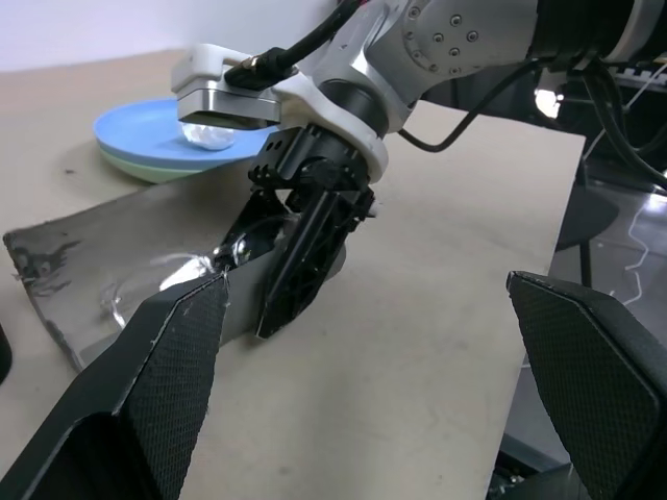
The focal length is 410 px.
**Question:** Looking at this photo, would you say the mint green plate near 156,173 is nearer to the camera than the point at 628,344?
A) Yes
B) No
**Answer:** B)

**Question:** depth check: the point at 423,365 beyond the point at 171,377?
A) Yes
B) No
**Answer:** A)

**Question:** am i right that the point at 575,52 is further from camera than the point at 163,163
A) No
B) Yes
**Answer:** A)

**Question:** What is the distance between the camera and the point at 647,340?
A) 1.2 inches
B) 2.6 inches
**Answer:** B)

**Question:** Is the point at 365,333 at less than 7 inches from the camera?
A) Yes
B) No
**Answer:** B)

